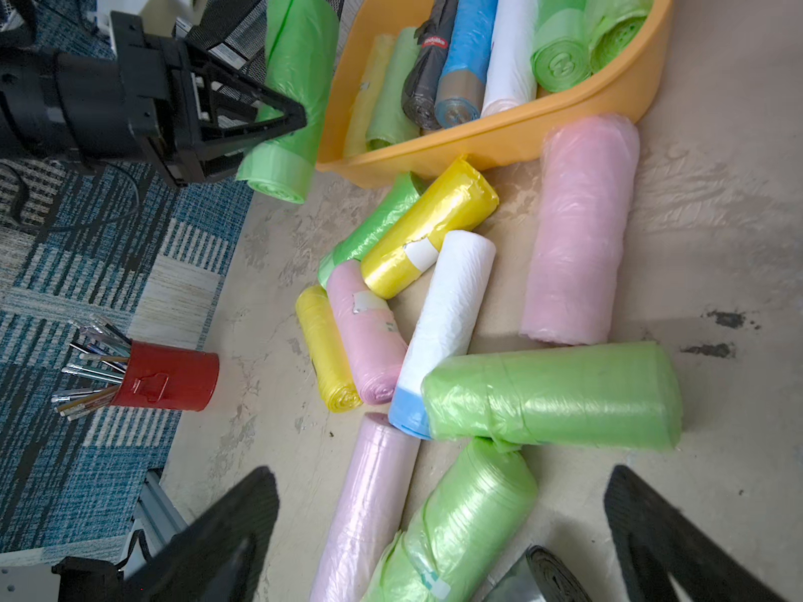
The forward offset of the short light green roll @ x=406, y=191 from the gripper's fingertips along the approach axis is 0.27 m.
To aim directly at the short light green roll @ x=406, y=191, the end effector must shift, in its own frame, up.
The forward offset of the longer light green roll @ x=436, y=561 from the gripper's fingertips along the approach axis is 0.05 m.
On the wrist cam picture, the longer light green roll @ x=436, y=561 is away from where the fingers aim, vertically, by 0.12 m down.
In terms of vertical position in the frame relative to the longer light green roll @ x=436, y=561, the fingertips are further up.
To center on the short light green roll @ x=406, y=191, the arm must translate left.
